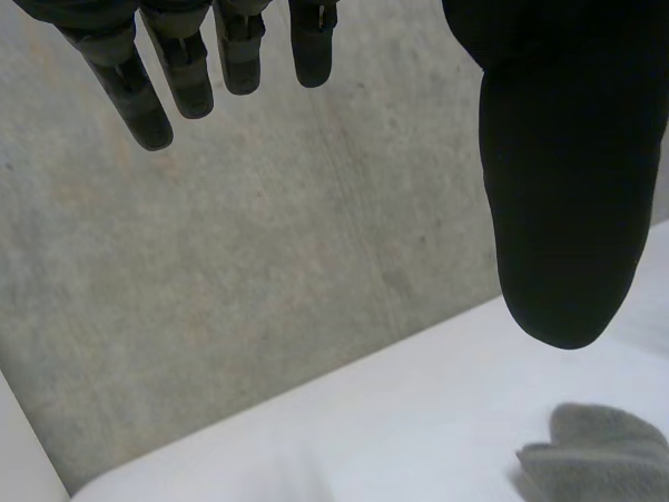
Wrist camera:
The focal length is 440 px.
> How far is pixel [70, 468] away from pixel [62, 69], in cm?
58.1 centimetres
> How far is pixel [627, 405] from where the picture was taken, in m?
0.469 metres
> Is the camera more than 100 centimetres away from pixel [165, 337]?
no
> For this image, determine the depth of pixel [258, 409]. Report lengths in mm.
700 millimetres
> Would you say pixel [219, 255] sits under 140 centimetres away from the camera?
yes
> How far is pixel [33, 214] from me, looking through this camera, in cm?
60.3 centimetres
